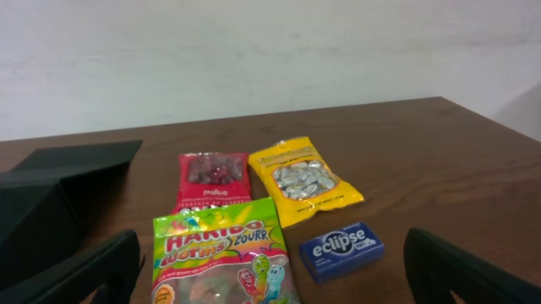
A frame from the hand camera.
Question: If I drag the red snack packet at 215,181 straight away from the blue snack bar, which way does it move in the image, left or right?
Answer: left

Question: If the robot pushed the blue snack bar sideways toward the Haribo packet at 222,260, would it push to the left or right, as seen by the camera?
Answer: left

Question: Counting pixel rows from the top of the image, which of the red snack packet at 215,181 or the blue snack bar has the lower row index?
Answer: the red snack packet

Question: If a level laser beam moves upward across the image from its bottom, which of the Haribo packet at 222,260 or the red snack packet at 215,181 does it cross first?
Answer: the Haribo packet

